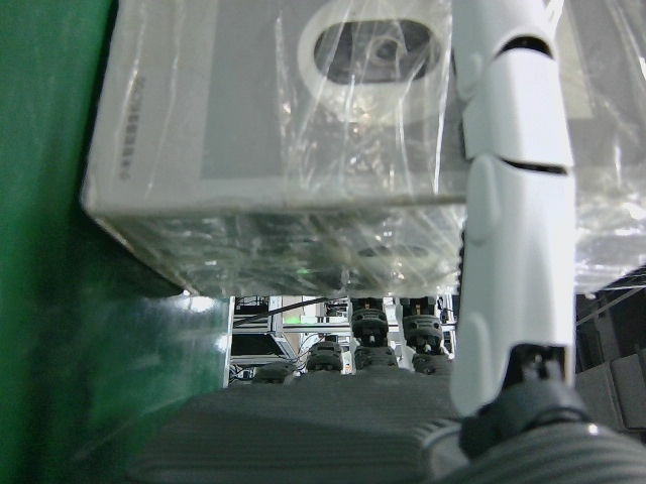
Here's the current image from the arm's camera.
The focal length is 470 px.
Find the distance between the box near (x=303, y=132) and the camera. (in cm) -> Approximately 8.8 centimetres.
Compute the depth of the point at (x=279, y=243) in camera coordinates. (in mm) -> Approximately 110 millimetres.
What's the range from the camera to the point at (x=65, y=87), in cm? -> Approximately 9.2 centimetres.
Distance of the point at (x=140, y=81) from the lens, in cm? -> Approximately 9.2 centimetres.
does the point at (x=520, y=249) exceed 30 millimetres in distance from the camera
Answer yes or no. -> Yes.
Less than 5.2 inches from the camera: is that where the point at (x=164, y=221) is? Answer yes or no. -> Yes.
